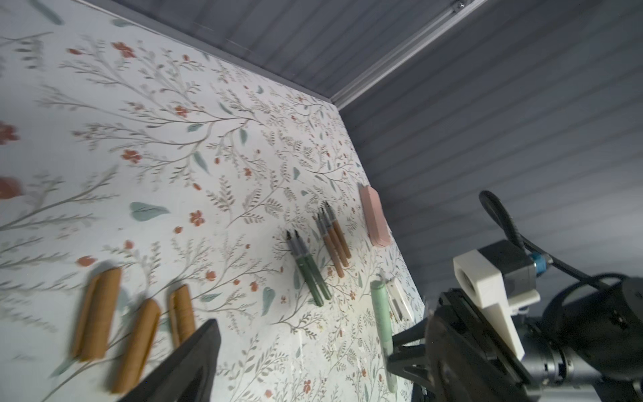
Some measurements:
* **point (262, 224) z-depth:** 31.8 centimeters
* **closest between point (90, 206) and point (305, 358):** point (90, 206)
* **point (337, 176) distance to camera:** 57.3 centimeters
